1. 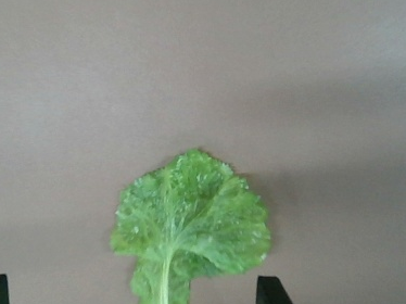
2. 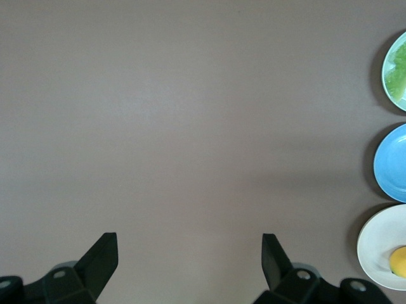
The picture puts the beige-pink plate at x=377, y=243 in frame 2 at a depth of 61.3cm.
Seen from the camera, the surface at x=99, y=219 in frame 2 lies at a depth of 68.8cm.
